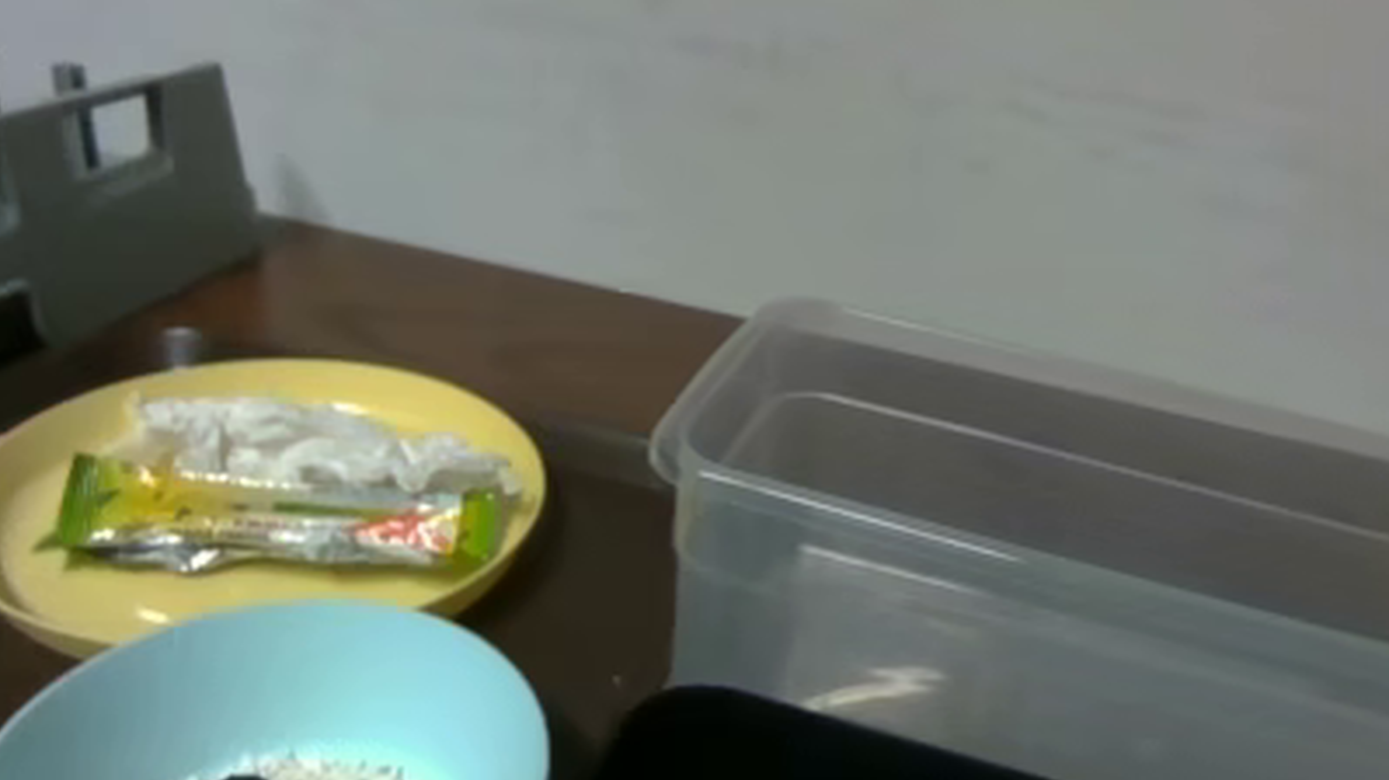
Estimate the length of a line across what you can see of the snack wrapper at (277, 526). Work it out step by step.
Actual span ~ 13.9 cm
Edge pixels: (60, 506), (497, 547)
Span in pixels = sqrt((497 - 60)**2 + (547 - 506)**2) = 439 px
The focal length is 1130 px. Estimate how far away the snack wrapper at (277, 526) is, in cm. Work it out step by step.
Distance from the camera = focal length * actual span / span in pixels = 1130 * 13.9 / 439 = 35.8 cm
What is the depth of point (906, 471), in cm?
40.7
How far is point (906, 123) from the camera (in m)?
0.57
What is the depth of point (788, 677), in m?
0.32
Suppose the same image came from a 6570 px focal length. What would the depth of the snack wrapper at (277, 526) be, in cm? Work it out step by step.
Distance from the camera = focal length * actual span / span in pixels = 6570 * 13.9 / 439 = 208.0 cm
